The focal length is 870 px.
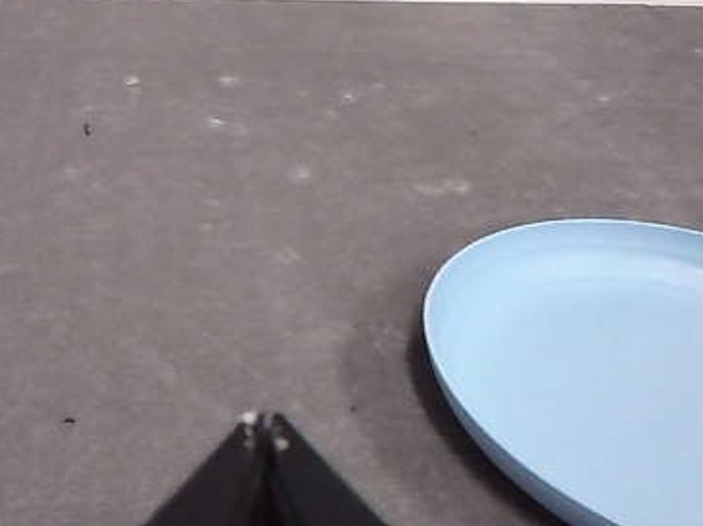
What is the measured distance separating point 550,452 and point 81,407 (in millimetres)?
163

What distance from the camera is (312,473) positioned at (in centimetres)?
11.0

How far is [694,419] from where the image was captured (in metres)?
0.33

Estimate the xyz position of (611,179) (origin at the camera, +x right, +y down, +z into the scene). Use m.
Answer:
(0.146, -0.047, 0.514)

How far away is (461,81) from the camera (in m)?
0.63

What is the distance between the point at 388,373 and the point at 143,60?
0.36 metres

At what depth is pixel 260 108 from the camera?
54.8 centimetres

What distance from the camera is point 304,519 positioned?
0.10m

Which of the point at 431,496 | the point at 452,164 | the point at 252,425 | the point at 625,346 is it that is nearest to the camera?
the point at 252,425

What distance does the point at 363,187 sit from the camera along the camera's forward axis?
47.1cm

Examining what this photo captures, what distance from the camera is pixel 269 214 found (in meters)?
0.43

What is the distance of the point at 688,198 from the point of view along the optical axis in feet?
1.66

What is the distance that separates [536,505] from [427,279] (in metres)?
0.13

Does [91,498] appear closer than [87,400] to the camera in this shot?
Yes

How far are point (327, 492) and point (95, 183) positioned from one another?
0.37 m

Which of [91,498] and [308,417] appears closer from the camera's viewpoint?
[91,498]

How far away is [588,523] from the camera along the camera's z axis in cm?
26.3

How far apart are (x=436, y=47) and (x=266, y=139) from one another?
234 millimetres

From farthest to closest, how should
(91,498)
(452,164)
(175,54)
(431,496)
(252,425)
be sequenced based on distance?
1. (175,54)
2. (452,164)
3. (431,496)
4. (91,498)
5. (252,425)

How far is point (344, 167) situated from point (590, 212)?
0.13m

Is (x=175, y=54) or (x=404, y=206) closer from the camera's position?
(x=404, y=206)

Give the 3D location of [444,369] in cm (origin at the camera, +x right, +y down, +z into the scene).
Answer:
(3.2, 3.7, 31.0)

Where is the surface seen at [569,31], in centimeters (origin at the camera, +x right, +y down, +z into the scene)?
(18.0, -19.3, 75.4)
